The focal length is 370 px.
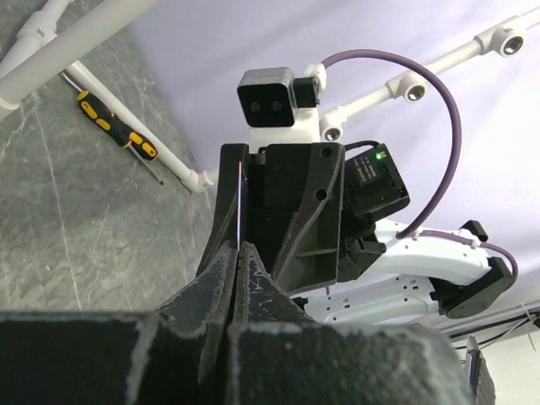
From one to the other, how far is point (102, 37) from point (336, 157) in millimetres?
245

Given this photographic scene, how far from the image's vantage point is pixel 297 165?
0.914 ft

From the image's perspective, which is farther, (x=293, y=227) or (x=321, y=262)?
(x=321, y=262)

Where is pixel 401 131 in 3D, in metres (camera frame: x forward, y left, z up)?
(0.802, -0.280, 0.151)

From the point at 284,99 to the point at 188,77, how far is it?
0.651m

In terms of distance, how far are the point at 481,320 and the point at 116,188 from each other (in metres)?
0.778

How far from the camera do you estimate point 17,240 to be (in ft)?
1.205

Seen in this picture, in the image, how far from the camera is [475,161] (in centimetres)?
79.5

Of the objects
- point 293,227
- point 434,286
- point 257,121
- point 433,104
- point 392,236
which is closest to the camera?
point 293,227

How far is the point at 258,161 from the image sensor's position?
0.973 ft

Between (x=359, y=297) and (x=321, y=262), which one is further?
(x=359, y=297)

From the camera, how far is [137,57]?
31.36 inches

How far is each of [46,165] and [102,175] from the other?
3.57 inches

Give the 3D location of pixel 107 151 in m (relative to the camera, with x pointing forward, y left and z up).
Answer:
(0.561, 0.250, 0.079)

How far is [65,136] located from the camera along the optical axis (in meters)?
0.492

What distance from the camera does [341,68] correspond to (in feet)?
2.605

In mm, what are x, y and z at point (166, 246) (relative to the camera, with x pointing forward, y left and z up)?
(599, 168, -71)

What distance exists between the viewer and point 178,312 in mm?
78

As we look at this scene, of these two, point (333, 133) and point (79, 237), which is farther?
point (333, 133)

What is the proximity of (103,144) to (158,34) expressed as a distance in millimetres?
422

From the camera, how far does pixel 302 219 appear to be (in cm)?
23.7

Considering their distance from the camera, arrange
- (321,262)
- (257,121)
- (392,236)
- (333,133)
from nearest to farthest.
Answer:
(321,262), (257,121), (392,236), (333,133)

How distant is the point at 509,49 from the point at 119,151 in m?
0.629
